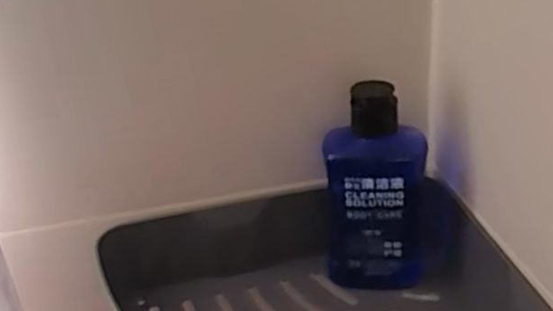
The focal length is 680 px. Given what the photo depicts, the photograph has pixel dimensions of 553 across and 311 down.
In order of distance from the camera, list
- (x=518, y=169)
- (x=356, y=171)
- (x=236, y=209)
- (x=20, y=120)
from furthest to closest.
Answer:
(x=20, y=120), (x=518, y=169), (x=236, y=209), (x=356, y=171)

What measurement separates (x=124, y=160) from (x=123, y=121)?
4.2 centimetres

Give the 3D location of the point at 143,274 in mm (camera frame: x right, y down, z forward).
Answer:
(-84, 75, 430)

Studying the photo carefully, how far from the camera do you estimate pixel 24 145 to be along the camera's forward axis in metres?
0.562

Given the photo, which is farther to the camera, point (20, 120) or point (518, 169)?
point (20, 120)

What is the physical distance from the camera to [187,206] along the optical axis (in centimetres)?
43.0

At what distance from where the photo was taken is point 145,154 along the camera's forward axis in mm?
577

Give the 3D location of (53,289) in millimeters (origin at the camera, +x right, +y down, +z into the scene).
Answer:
(-143, 86, 434)

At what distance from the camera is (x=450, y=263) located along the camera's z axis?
1.394 ft

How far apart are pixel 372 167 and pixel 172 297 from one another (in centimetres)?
15.8

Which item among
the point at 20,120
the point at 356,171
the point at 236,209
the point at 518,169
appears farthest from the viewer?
the point at 20,120

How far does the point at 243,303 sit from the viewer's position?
0.439 m

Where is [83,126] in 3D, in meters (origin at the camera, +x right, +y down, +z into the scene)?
(-0.157, -0.024, 0.551)

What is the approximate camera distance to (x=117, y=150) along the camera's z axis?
57.0cm

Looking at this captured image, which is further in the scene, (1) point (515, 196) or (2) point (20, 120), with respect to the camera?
(2) point (20, 120)

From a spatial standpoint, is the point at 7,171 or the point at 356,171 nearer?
the point at 356,171

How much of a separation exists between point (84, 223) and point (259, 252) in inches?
4.48

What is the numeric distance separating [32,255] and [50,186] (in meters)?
0.172

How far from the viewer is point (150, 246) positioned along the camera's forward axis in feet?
1.369

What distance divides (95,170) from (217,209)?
19.5 centimetres

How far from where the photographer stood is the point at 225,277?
44.9 cm

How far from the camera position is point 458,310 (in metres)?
0.404

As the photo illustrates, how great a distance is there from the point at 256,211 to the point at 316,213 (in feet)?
0.140
